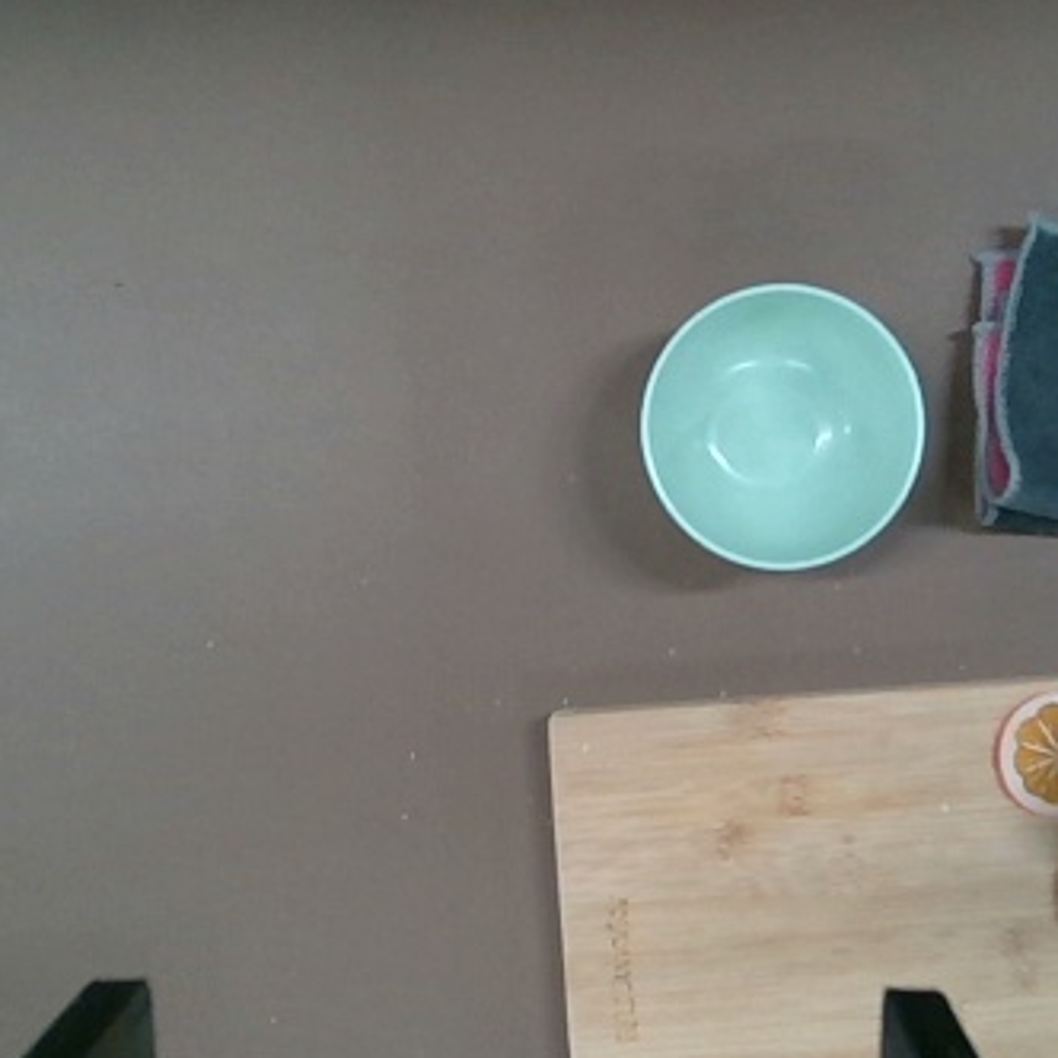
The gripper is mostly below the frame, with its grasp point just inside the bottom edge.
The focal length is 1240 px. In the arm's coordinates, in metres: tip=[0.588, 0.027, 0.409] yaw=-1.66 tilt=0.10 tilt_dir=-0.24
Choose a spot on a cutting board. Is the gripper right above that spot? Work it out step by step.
Cutting board: pixel (775, 858)
Going straight down, the gripper lands at: (567, 678)
Offset right in the picture: about 0.094 m
Offset up in the picture: about -0.083 m
Picture right, in the arm's axes = (cos(yaw), sin(yaw)) = (cos(-1.66), sin(-1.66)) = (-0.089, -0.996)
Picture up, in the arm's axes = (-sin(yaw), cos(yaw)) = (0.996, -0.089)
Move = offset right * picture right + offset up * picture up = 0.094 * (-0.089, -0.996) + (-0.083) * (0.996, -0.089) = (-0.091, -0.086) m
Goal = tip + move = (0.588, 0.027) + (-0.091, -0.086) = (0.497, -0.059) m
Distance to move = sqrt((-0.091)^2 + (-0.086)^2) = 0.125 m
Lined up (within 0.02 m)? 0.125 >= 0.02, so no
